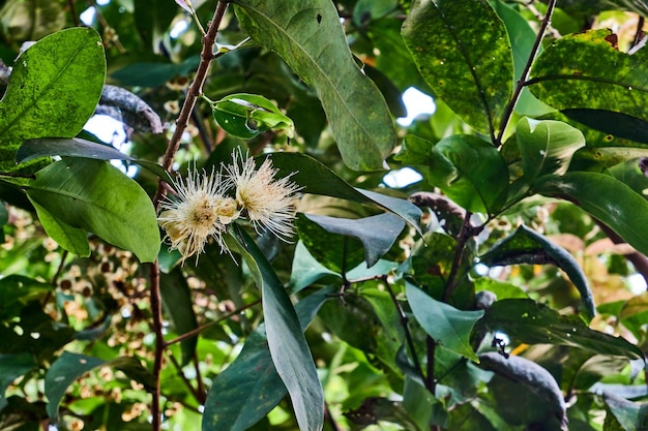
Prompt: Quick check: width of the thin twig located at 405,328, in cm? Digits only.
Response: 0.3

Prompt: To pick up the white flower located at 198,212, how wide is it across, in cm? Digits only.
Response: 4.0

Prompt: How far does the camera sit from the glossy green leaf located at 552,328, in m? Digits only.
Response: 0.561

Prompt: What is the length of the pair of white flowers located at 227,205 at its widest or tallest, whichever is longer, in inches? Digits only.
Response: 2.5

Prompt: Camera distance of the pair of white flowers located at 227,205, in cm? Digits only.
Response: 50.7

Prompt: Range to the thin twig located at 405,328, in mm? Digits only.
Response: 575

